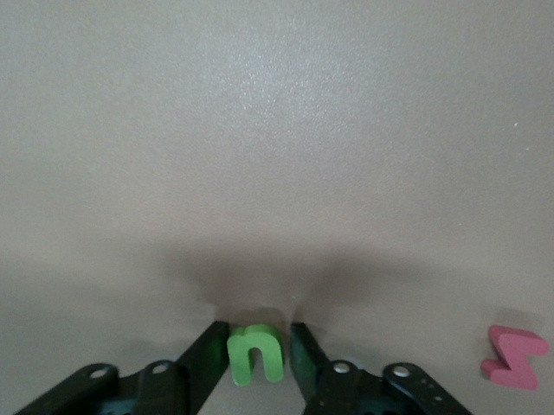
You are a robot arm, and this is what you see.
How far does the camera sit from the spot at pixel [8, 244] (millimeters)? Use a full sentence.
The depth of the spot at pixel [8, 244] is 151 mm.
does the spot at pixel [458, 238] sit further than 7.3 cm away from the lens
yes
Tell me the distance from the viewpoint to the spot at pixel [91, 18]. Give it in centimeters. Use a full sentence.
In camera coordinates, the spot at pixel [91, 18] has a depth of 14.2 cm.
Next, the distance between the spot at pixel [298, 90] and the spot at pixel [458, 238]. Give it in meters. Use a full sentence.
The actual distance between the spot at pixel [298, 90] and the spot at pixel [458, 238] is close to 0.096 m.
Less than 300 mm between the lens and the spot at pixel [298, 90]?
yes
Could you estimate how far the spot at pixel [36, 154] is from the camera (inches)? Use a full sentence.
In this image, the depth of the spot at pixel [36, 154] is roughly 5.8 in.
